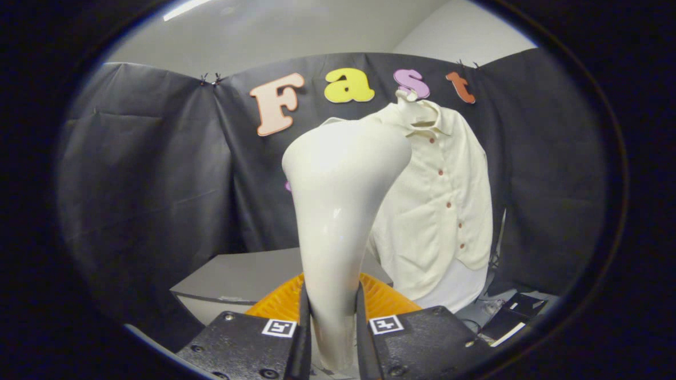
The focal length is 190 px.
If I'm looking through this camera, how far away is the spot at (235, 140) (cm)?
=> 68.6 centimetres
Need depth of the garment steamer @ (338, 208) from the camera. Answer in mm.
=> 97 millimetres
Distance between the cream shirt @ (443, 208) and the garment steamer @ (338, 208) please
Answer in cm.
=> 43.8 centimetres
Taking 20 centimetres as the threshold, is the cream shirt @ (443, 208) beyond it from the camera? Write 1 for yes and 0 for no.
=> 1
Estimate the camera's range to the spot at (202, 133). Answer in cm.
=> 59.5 centimetres
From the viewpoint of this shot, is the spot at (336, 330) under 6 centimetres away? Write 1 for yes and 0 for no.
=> 0
